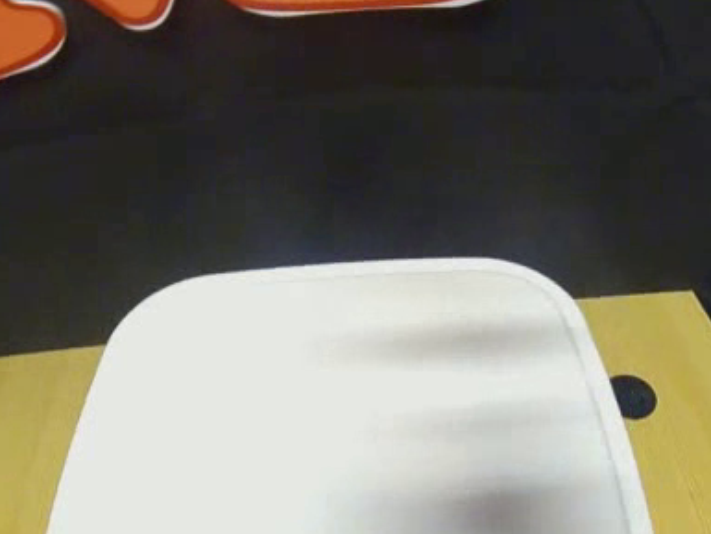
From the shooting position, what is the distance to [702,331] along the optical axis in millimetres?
517

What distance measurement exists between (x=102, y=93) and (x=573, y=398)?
0.31 meters

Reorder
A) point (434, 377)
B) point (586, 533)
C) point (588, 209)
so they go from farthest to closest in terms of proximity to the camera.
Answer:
point (588, 209), point (434, 377), point (586, 533)

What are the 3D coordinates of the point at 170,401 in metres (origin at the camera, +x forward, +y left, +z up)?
(0.182, 0.061, -0.049)

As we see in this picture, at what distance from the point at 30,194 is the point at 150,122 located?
4.72 inches

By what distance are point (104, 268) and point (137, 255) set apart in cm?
3.7

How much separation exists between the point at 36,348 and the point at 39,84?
36.2cm

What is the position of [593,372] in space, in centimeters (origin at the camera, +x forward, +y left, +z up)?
(17.9, -7.8, -3.6)

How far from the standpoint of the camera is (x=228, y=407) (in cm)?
17.9

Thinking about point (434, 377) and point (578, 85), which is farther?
point (578, 85)

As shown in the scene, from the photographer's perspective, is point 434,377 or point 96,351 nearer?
point 434,377

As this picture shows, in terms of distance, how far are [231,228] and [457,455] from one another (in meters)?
0.31

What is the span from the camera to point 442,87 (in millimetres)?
335

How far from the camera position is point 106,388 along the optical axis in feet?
0.61

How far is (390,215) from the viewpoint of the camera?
0.43m

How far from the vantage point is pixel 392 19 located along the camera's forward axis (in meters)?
0.29

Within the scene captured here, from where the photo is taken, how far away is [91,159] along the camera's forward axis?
358 mm

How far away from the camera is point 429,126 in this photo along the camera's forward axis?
35.9 cm

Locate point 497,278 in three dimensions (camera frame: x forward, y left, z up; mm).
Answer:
(220, -53, -4)

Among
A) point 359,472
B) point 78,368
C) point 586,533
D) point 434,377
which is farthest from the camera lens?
point 78,368

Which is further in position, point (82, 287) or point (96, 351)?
point (96, 351)

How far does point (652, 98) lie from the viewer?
1.104 feet

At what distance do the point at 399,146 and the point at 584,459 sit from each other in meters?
0.27
